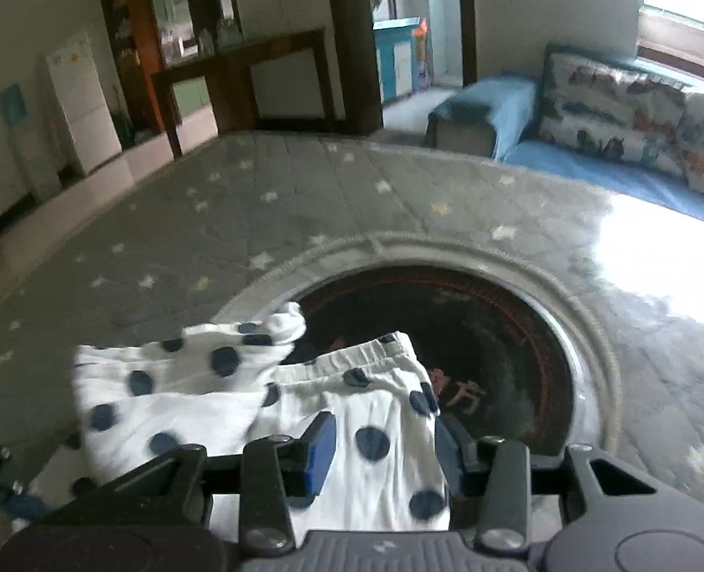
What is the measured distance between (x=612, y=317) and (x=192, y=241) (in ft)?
1.464

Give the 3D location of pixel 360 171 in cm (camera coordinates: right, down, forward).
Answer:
(1.0, -15.4, 52.6)

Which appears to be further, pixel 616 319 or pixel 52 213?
pixel 52 213

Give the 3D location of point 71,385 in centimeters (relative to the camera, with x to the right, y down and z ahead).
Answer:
(-27.1, 8.7, 30.8)

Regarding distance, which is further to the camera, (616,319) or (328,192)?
(328,192)

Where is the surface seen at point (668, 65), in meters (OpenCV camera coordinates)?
(1.419, -1.088, 1.225)

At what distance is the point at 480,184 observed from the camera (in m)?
0.459

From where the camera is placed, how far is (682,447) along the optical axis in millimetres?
177

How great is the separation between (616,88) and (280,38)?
1.679m

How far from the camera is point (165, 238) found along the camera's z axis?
480 millimetres

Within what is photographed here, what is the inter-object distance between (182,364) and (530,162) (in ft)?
4.143

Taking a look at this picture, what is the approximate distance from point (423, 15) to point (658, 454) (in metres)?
4.313

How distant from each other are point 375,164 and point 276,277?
24.7 centimetres

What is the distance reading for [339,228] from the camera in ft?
1.388

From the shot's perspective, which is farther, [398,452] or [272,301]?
[272,301]

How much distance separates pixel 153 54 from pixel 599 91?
162.70 inches

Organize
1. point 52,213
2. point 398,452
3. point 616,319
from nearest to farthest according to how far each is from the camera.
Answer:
point 398,452 → point 616,319 → point 52,213

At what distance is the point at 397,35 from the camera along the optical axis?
2.763 m

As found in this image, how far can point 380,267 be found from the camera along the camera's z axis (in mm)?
364

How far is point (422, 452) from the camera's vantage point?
0.189 m

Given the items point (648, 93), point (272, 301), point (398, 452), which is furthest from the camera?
point (648, 93)

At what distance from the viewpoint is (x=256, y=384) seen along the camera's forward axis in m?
0.241

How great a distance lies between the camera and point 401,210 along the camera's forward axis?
1.423ft
